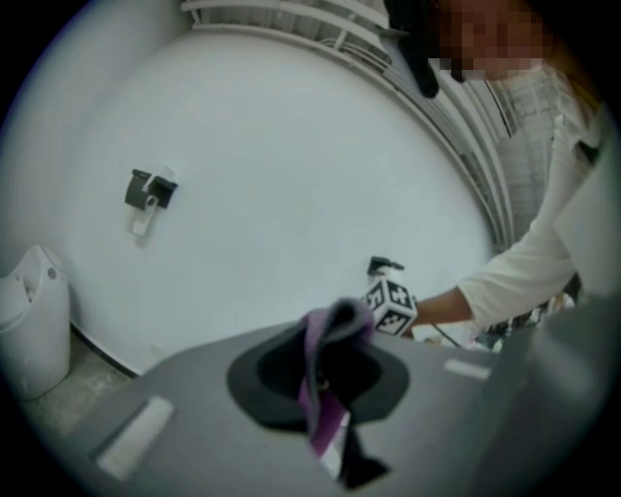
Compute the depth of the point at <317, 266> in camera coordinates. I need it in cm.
61.7 cm

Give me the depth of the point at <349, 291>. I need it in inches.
26.5 in

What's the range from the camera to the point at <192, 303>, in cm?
46.0 cm

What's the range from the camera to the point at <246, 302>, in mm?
528 mm

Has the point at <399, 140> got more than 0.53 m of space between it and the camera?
Yes

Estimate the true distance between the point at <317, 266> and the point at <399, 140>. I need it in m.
1.038 m

